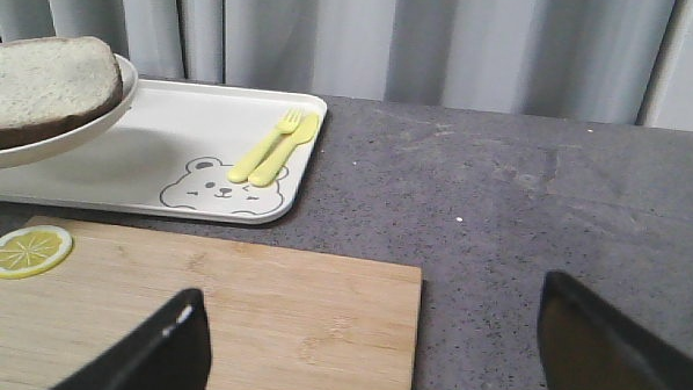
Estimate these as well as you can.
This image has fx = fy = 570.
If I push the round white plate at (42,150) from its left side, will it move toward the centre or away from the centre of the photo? Toward the centre.
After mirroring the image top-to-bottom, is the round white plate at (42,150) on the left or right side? Left.
